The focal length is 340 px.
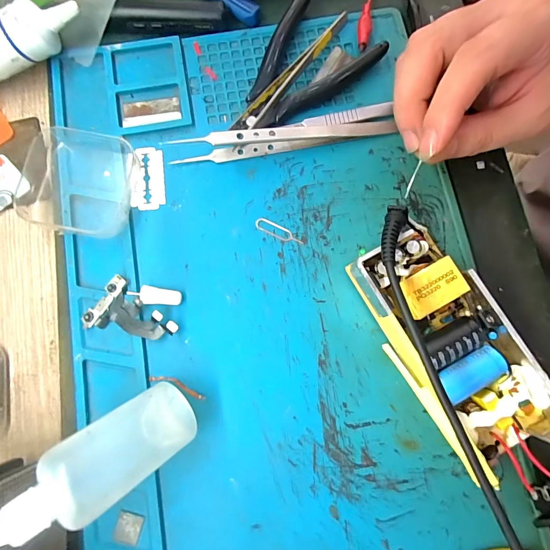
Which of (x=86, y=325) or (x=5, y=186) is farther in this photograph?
(x=5, y=186)

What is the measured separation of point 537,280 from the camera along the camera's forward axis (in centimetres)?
20.9

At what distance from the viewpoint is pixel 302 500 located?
187 mm

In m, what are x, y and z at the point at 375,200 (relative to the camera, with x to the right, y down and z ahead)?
(0.066, -0.048, 0.219)

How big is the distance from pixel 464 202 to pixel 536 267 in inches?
2.30

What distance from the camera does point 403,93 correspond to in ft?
0.56

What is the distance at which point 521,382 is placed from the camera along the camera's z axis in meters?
0.18

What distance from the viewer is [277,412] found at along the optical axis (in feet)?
0.64

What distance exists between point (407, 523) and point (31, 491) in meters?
0.18

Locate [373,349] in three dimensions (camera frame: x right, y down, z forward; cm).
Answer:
(5.9, 4.5, 20.2)

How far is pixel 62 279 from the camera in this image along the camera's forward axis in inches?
8.29

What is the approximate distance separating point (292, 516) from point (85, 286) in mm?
180

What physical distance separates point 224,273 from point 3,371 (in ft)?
0.47

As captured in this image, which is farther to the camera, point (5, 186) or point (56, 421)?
point (5, 186)

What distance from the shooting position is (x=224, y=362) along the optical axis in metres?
0.20

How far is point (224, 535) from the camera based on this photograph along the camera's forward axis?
0.18m

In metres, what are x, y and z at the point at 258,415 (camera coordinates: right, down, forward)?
(-0.009, 0.081, 0.194)

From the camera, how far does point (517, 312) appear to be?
0.21 meters

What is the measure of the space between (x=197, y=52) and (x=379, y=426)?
0.897 feet

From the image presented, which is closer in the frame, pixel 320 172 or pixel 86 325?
pixel 86 325

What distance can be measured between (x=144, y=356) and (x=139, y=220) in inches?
3.35
